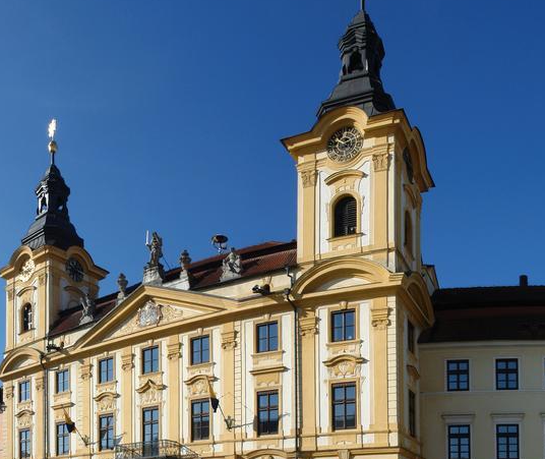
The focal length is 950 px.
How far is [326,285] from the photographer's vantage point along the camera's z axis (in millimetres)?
44293

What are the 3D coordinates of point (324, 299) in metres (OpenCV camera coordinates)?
(2.43, 3.25, 44.01)

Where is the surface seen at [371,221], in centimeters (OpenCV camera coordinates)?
(459, -38, 4404)

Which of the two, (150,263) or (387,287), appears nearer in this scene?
(387,287)

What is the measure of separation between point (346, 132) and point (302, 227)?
5.00 meters

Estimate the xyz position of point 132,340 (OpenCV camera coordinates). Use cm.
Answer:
(-763, 606, 5221)

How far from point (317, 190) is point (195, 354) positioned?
10.6m

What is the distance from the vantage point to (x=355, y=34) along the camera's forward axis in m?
49.1

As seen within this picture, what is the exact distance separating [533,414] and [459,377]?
3869 millimetres

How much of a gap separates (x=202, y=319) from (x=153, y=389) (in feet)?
18.2

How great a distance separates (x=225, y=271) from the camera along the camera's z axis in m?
48.5

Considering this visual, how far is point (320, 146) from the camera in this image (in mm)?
46393

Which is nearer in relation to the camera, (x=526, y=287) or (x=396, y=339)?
(x=396, y=339)

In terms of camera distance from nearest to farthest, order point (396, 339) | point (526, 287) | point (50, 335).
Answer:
point (396, 339) → point (526, 287) → point (50, 335)

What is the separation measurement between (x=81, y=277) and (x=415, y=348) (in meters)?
26.9

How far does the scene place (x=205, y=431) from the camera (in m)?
47.6

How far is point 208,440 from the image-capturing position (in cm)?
4715

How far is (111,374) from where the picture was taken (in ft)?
176

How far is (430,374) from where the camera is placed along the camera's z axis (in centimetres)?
4554

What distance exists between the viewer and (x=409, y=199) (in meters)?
47.3

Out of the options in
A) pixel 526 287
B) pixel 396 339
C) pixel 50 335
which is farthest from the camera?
pixel 50 335

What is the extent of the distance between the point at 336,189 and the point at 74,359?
20764mm

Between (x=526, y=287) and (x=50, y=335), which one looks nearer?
(x=526, y=287)
